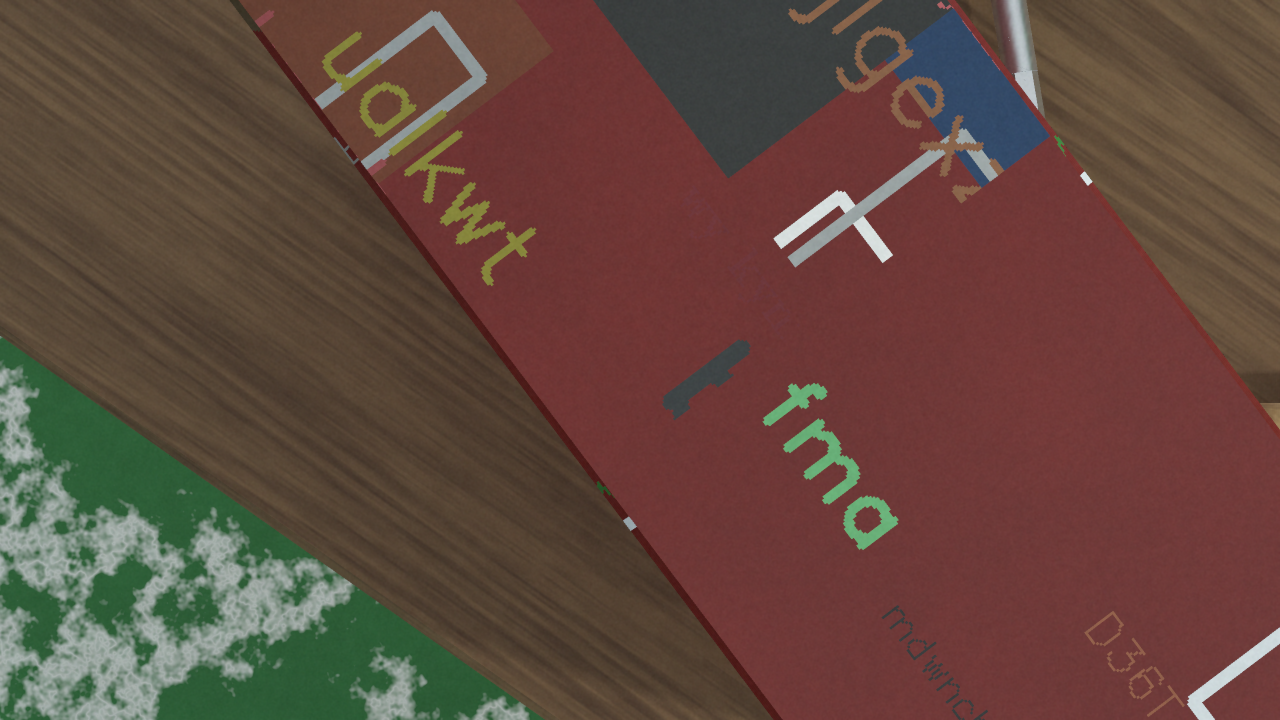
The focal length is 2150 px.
Relative to the camera, pixel column 373, row 304 sits at a depth of 43 centimetres.
The segment joining pixel column 894, row 183 and pixel column 500, row 275 has a length of 4 centimetres.
The distance between the lens and pixel column 114, row 654 is 106 centimetres.
Between pixel column 53, row 682 and pixel column 500, row 275, the more distant from the lens is pixel column 53, row 682.
From the viewpoint of this photo, pixel column 894, row 183 is 22 centimetres away.
In this image, the depth of pixel column 684, row 547 is roughly 22 centimetres.
Looking through the camera, pixel column 1047, row 142 is about 22 centimetres away.
